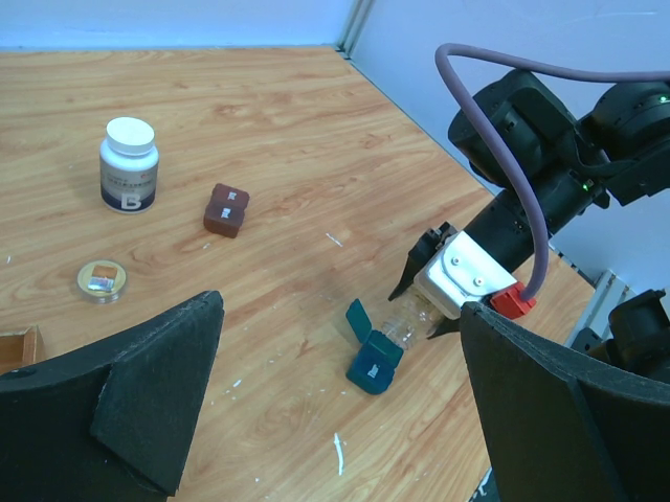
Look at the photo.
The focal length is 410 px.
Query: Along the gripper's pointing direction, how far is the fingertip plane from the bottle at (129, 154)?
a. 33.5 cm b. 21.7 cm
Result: b
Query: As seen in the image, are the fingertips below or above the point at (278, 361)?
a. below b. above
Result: b
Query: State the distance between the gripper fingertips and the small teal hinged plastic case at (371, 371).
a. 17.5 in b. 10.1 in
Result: b
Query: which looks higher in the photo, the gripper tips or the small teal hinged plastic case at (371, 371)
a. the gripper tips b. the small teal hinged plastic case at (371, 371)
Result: a
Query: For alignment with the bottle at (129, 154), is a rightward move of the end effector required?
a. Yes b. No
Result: b
